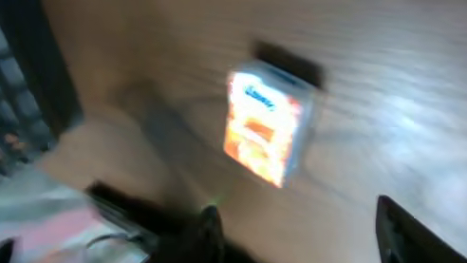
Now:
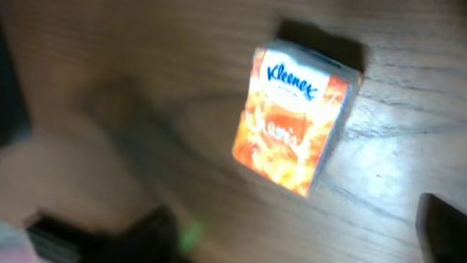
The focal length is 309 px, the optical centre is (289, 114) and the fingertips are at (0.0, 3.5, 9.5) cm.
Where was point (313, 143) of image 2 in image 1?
[280, 148]
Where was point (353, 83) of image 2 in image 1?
[310, 99]
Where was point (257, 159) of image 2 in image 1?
[242, 155]
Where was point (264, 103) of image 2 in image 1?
[241, 112]
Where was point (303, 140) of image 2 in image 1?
[272, 145]
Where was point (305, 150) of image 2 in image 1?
[274, 152]
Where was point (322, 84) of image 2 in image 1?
[282, 102]
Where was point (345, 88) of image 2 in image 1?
[301, 106]
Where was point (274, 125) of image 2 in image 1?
[251, 130]
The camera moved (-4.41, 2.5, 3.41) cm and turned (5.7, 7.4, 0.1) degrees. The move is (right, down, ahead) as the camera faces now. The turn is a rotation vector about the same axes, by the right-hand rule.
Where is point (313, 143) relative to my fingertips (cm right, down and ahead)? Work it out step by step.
In image 1: (280, 148)
Lens distortion: small
Without the rotation = (280, 148) rotated by (-5.7, -7.4, -0.1) degrees = (239, 180)
Parallax in x = 239 - 313 = -74 px
Pixels from centre = 239 - 289 = -50 px
Depth = (focal length * move right - pixels from centre * move ahead) / parallax = (309 * (-4.41) - (-50) * 3.41) / (-74) = (-1362.69 - (-170.5)) / (-74) = -1192.19 / (-74) = 16.1 cm
Right of the camera = (x - centre x) * depth / focal length = (313 - 289) * 16.1 / 309 = 1.3 cm
Down from the camera = (y - centre y) * depth / focal length = (143 - 114) * 16.1 / 309 = 1.5 cm
Offset = (right, down, depth) - fingertips = (1.3, 1.5, 16.1) - (0.0, 3.5, 9.5) = (1.3, -2.0, 6.6) cm
Would the fingertips close on that exact spot? no
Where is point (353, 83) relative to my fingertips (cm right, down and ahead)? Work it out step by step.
In image 1: (310, 99)
Lens distortion: small
Without the rotation = (310, 99) rotated by (-5.7, -7.4, -0.1) degrees = (270, 130)
Parallax in x = 270 - 353 = -83 px
Pixels from centre = 270 - 289 = -19 px
Depth = (focal length * move right - pixels from centre * move ahead) / parallax = (309 * (-4.41) - (-19) * 3.41) / (-83) = (-1362.69 - (-64.79)) / (-83) = -1297.9 / (-83) = 15.6 cm
Right of the camera = (x - centre x) * depth / focal length = (353 - 289) * 15.6 / 309 = 3.2 cm
Down from the camera = (y - centre y) * depth / focal length = (83 - 114) * 15.6 / 309 = -1.6 cm
Offset = (right, down, depth) - fingertips = (3.2, -1.6, 15.6) - (0.0, 3.5, 9.5) = (3.2, -5.1, 6.1) cm
Would the fingertips close on that exact spot? no
